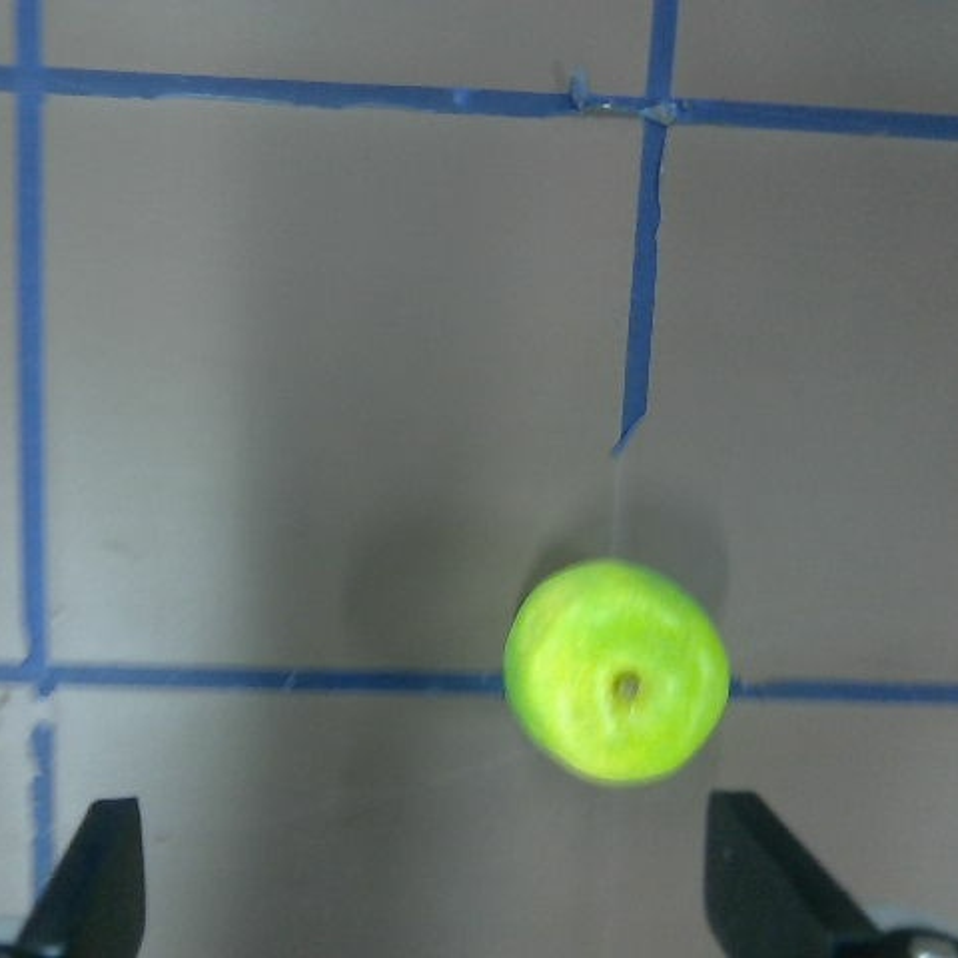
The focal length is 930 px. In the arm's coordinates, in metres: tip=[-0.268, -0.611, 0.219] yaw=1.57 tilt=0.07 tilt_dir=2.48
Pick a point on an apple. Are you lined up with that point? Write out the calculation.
Apple: pixel (617, 677)
Spot straight below the gripper: (358, 591)
Offset right in the picture ≈ 0.088 m
Offset up in the picture ≈ -0.022 m
Picture right, in the arm's axes = (cos(yaw), sin(yaw)) = (cos(1.57), sin(1.57)) = (0.001, 1.000)
Picture up, in the arm's axes = (-sin(yaw), cos(yaw)) = (-1.000, 0.001)
Move = offset right * picture right + offset up * picture up = 0.088 * (0.001, 1.000) + (-0.022) * (-1.000, 0.001) = (0.022, 0.088) m
Goal = tip + move = (-0.268, -0.611) + (0.022, 0.088) = (-0.246, -0.523) m
Distance to move = sqrt(0.022^2 + 0.088^2) = 0.091 m
Lined up (within 0.02 m)? 0.091 >= 0.02, so no
